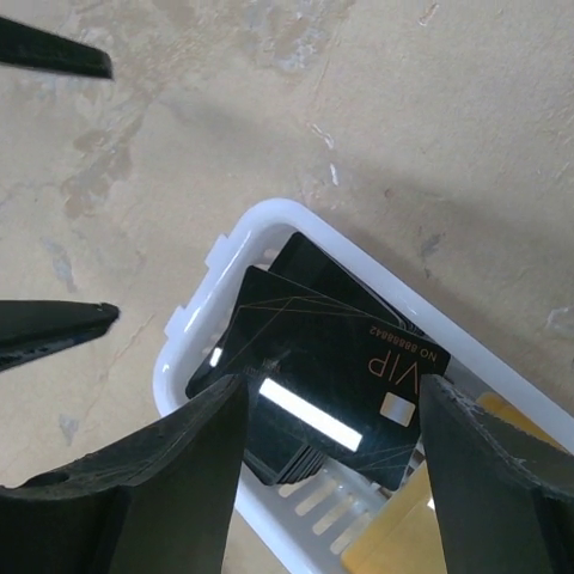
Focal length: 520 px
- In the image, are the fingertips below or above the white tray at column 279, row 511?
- above
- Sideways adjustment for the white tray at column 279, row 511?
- 2.1 cm left
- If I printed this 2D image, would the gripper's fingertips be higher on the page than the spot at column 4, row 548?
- yes
